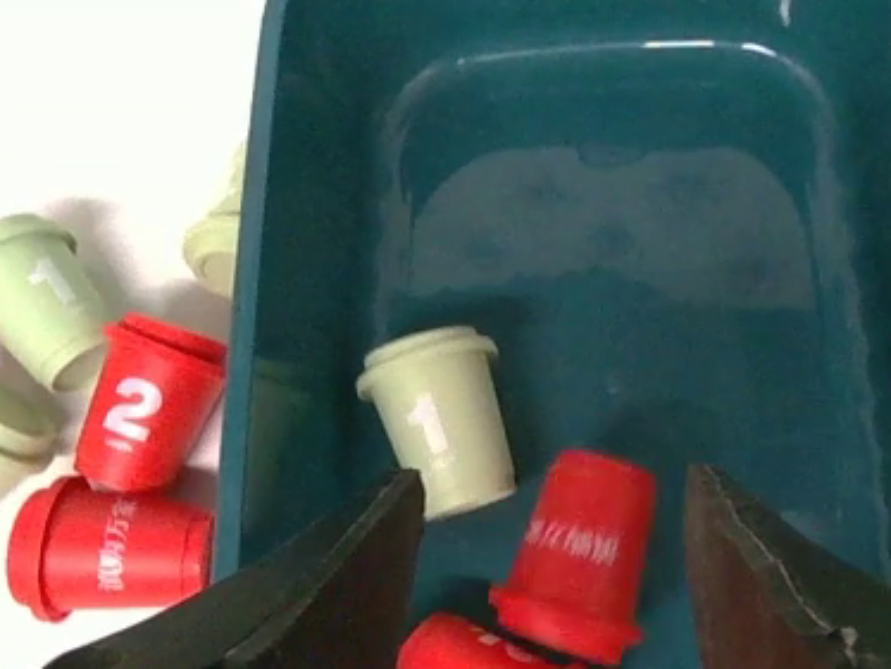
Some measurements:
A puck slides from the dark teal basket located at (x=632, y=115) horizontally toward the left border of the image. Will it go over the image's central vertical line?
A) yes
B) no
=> A
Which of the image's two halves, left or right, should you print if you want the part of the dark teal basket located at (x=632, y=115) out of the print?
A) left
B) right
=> A
